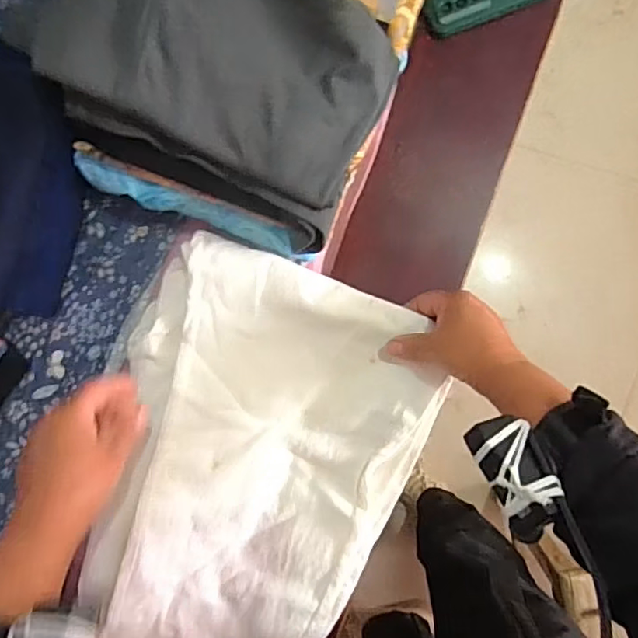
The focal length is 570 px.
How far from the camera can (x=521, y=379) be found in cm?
39.8

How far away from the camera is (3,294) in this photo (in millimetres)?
526

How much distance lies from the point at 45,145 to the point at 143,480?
0.30 meters

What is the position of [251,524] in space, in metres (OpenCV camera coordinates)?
(-0.060, 0.186, 0.515)

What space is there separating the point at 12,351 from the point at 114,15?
0.33 m

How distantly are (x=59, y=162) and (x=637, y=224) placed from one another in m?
1.14

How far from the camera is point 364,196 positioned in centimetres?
54.0

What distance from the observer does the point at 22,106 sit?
1.535ft

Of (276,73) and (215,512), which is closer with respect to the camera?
(276,73)

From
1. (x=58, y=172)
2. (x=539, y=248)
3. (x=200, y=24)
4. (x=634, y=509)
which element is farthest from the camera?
(x=539, y=248)

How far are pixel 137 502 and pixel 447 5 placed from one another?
525 millimetres

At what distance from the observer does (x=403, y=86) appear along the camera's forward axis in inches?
21.05

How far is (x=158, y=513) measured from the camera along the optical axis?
494mm

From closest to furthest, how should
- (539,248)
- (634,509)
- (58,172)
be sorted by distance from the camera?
(634,509), (58,172), (539,248)

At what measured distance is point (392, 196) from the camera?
535mm

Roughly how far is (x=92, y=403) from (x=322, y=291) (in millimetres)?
206

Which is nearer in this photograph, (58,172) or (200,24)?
(200,24)

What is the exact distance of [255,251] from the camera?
49.5 cm

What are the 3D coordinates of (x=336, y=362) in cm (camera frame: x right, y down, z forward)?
(1.6, 3.9, 51.3)

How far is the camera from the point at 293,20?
1.382 ft

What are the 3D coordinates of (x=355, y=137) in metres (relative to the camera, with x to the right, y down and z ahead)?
(0.029, -0.143, 0.446)

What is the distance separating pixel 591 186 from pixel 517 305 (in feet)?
0.98
